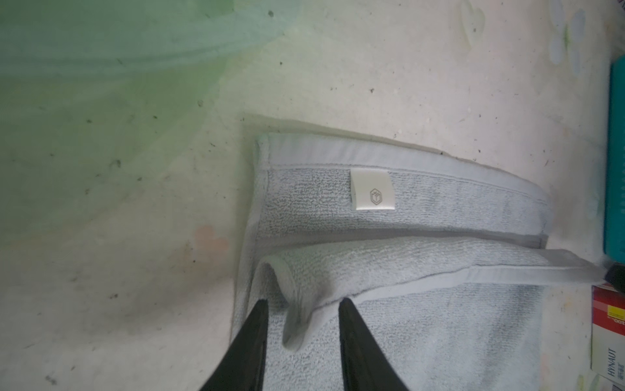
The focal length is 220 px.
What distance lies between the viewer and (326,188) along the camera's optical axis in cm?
12.6

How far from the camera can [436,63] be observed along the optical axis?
16.8cm

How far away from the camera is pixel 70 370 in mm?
87

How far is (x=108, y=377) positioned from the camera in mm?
92

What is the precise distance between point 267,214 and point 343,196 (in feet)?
0.15

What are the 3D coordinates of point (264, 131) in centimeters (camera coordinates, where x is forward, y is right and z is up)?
(11.5, -2.1, 2.8)

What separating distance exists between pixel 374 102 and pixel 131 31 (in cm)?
12.9

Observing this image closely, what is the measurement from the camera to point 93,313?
8.9 centimetres

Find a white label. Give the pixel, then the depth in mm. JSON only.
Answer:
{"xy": [372, 194], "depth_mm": 136}

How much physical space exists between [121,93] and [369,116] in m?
0.13

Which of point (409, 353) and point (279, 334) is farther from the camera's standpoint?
point (409, 353)

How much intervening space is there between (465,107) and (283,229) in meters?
0.18

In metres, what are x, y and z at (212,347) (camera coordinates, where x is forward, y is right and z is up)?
(0.109, -0.045, -0.074)

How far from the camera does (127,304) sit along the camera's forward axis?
94 millimetres

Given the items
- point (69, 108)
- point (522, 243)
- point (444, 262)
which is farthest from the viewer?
point (522, 243)

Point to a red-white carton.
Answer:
(609,325)

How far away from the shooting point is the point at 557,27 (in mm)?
248

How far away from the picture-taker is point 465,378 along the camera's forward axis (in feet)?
0.58

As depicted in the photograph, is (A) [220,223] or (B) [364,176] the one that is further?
(B) [364,176]
